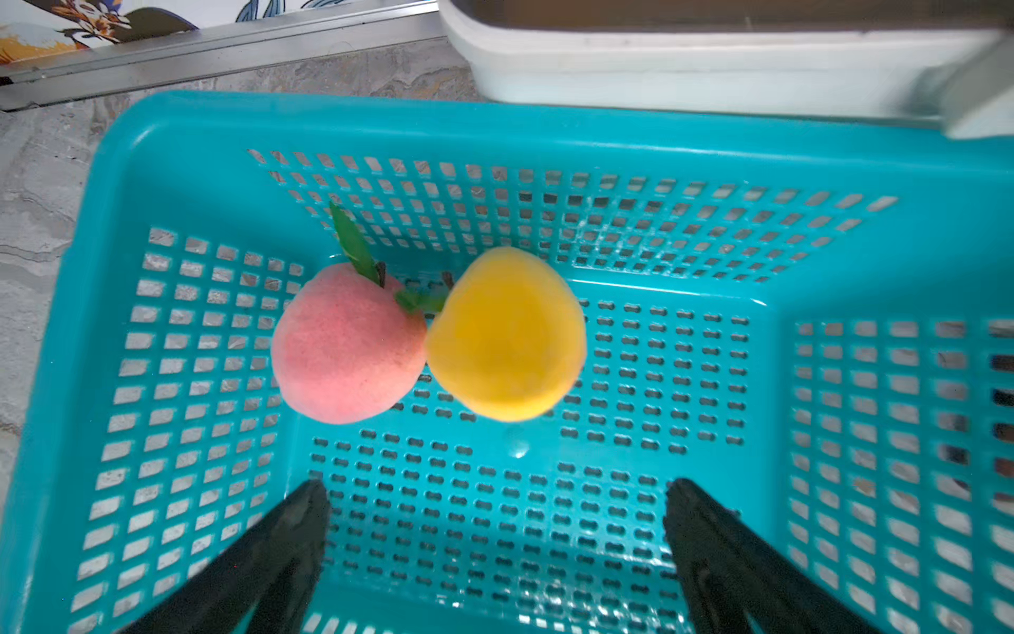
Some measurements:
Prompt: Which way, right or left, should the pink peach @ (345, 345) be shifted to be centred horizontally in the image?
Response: right

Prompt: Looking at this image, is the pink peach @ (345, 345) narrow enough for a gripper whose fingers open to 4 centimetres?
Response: no

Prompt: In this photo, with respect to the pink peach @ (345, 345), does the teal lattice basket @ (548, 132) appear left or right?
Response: right

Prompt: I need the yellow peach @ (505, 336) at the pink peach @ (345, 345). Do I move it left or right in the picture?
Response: left

